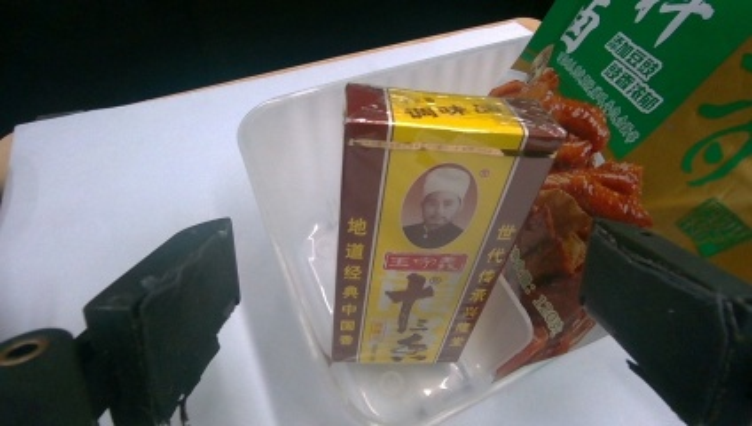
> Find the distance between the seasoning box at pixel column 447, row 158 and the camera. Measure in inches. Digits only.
4.1
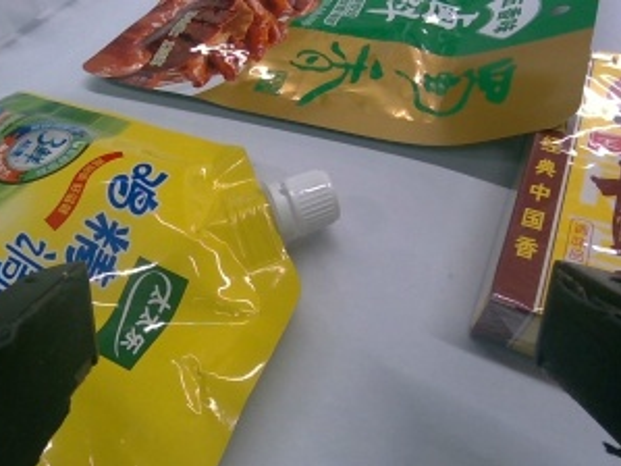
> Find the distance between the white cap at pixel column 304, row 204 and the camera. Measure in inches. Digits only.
5.8
